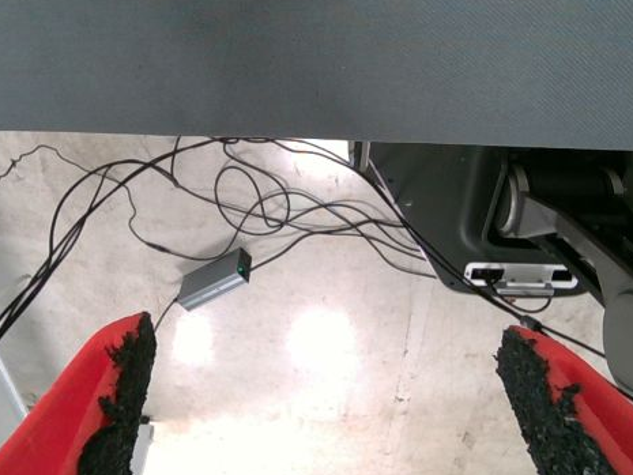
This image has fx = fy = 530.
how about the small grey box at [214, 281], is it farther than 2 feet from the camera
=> Yes
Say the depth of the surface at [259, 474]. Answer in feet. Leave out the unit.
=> 7.2
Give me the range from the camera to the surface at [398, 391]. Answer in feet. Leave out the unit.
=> 6.0
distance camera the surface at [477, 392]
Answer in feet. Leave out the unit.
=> 6.0
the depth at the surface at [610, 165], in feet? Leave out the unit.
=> 2.9
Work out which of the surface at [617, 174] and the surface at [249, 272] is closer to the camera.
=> surface at [617, 174]
